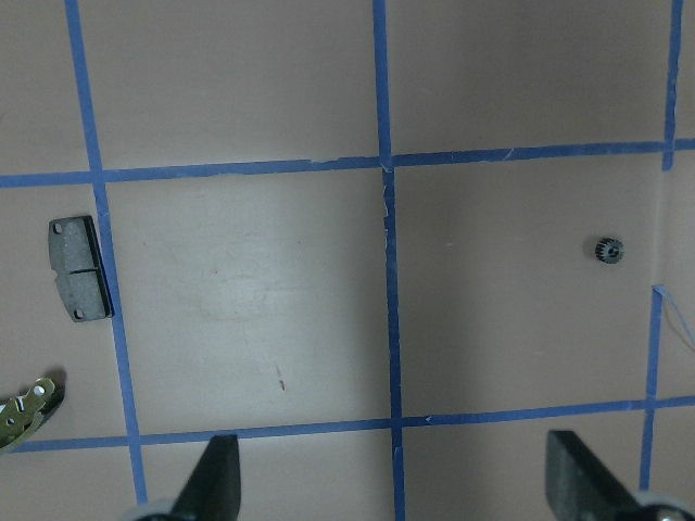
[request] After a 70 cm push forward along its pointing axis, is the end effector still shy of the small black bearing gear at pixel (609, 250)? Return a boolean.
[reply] false
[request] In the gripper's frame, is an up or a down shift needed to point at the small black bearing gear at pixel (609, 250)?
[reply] up
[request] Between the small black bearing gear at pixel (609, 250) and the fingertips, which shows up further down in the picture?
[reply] the fingertips
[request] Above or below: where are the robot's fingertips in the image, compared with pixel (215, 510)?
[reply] above
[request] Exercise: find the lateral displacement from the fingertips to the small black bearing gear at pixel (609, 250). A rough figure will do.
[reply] right by 21 cm
